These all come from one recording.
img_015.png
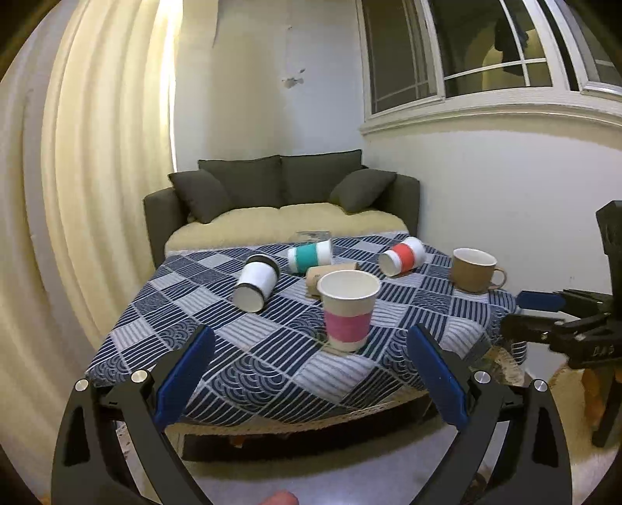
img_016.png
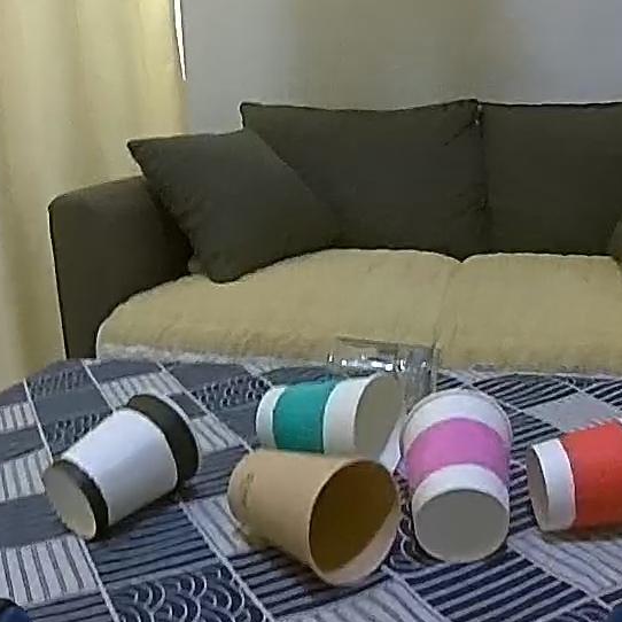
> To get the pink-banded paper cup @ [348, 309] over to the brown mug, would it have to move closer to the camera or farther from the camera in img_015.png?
Farther
